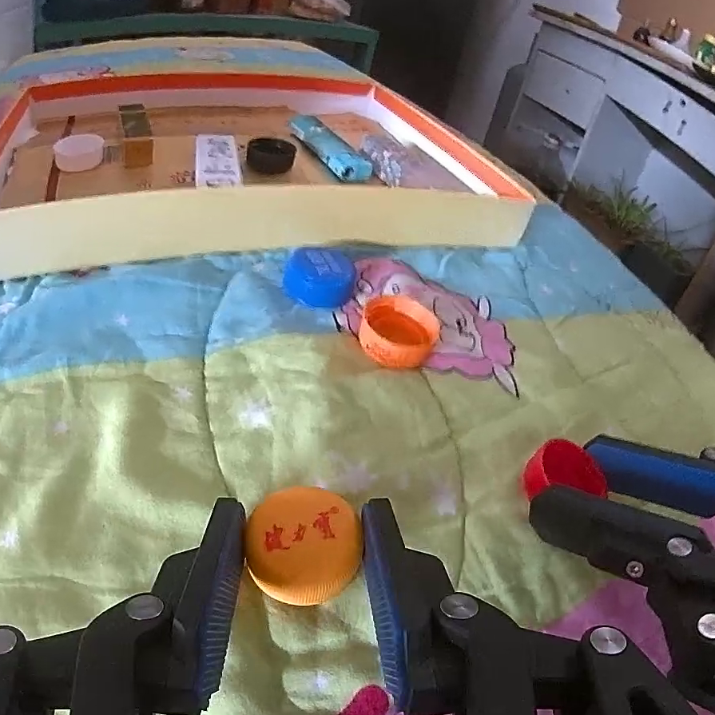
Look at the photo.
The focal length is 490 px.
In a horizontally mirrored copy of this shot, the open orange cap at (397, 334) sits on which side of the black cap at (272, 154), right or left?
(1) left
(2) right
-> (1)
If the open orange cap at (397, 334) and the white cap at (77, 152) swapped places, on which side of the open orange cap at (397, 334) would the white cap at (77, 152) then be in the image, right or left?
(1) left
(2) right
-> (2)
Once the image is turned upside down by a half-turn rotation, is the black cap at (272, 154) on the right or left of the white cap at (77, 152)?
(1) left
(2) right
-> (1)
